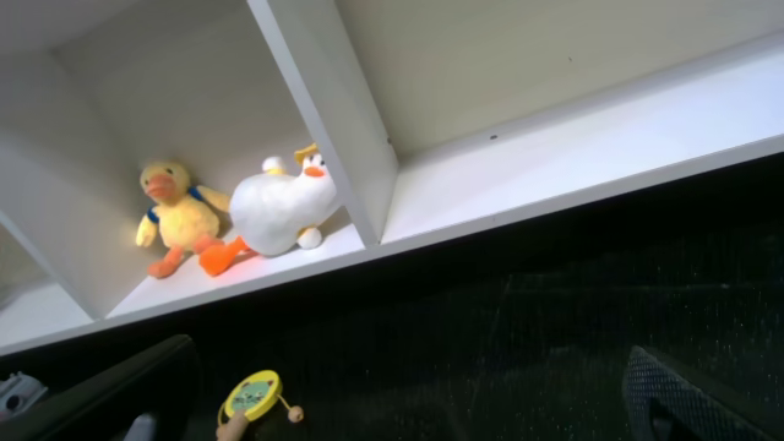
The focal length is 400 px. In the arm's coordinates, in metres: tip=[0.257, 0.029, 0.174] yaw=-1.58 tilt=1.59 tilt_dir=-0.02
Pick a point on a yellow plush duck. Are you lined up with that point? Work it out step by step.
Yellow plush duck: at (175, 219)
Going straight down, the gripper lands: below the picture
Error right in the picture ~ -0.276 m
Error up in the picture ~ 0.326 m
Picture right, in the arm's axes = (cos(yaw), sin(yaw)) = (cos(-1.58), sin(-1.58)) = (-0.009, -1.000)
Picture up, in the arm's axes = (-sin(yaw), cos(yaw)) = (1.000, -0.009)
Move = error right * picture right + error up * picture up = -0.276 * (-0.009, -1.000) + 0.326 * (1.000, -0.009) = (0.328, 0.273) m
New position = tip + move = (0.257, 0.029) + (0.328, 0.273) = (0.585, 0.302) m
Distance to move = sqrt(0.328**2 + 0.273**2) = 0.427 m
Lined up (within 0.02 m)? 0.427 >= 0.02, so no
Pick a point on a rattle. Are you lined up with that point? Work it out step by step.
Rattle: at (251, 398)
Going straight down, the gripper lands: below the picture
Error right in the picture ~ -0.192 m
Error up in the picture ~ 0.161 m
Picture right, in the arm's axes = (cos(yaw), sin(yaw)) = (cos(-1.58), sin(-1.58)) = (-0.009, -1.000)
Picture up, in the arm's axes = (-sin(yaw), cos(yaw)) = (1.000, -0.009)
Move = error right * picture right + error up * picture up = -0.192 * (-0.009, -1.000) + 0.161 * (1.000, -0.009) = (0.163, 0.191) m
New position = tip + move = (0.257, 0.029) + (0.163, 0.191) = (0.420, 0.220) m
Distance to move = sqrt(0.163**2 + 0.191**2) = 0.251 m
Lined up (within 0.02 m)? 0.251 >= 0.02, so no
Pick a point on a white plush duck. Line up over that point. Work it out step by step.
White plush duck: at (281, 210)
Going straight down, the gripper lands: below the picture
Error right in the picture ~ -0.120 m
Error up in the picture ~ 0.244 m
Picture right, in the arm's axes = (cos(yaw), sin(yaw)) = (cos(-1.58), sin(-1.58)) = (-0.009, -1.000)
Picture up, in the arm's axes = (-sin(yaw), cos(yaw)) = (1.000, -0.009)
Move = error right * picture right + error up * picture up = -0.120 * (-0.009, -1.000) + 0.244 * (1.000, -0.009) = (0.245, 0.118) m
New position = tip + move = (0.257, 0.029) + (0.245, 0.118) = (0.502, 0.147) m
Distance to move = sqrt(0.245**2 + 0.118**2) = 0.272 m
Lined up before the move (within 0.02 m)? 0.272 >= 0.02, so no
